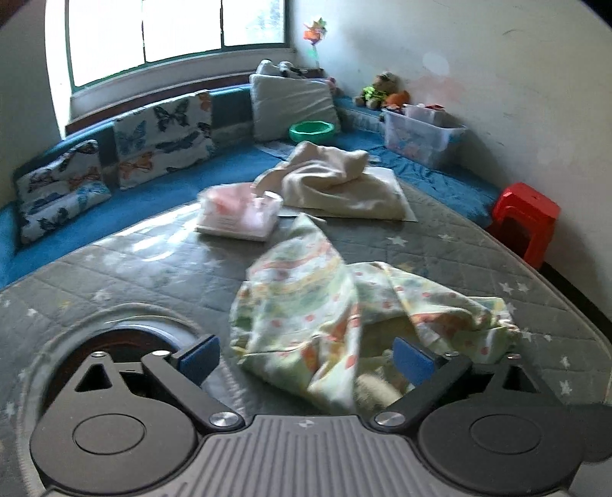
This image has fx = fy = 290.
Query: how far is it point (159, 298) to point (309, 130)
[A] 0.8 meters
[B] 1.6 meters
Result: [B] 1.6 meters
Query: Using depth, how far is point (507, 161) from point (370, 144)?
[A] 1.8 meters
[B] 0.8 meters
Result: [B] 0.8 meters
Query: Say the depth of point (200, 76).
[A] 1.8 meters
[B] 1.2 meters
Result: [A] 1.8 meters
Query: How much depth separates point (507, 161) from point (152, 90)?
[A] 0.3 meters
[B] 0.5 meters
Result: [B] 0.5 meters
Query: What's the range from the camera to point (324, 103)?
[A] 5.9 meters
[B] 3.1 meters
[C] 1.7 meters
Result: [C] 1.7 meters
